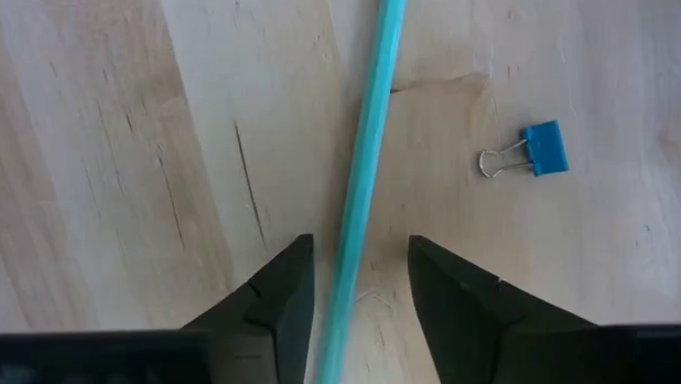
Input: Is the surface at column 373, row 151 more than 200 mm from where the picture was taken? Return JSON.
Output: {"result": false}
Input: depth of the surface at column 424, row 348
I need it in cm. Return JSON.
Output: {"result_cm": 11.2}
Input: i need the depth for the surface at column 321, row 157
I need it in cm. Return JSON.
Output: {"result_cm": 10.3}
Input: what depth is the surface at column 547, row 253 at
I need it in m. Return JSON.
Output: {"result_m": 0.111}
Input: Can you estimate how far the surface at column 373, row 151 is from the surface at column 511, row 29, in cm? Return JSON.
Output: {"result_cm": 5.4}
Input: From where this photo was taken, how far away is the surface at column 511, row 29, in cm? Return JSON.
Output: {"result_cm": 10.4}
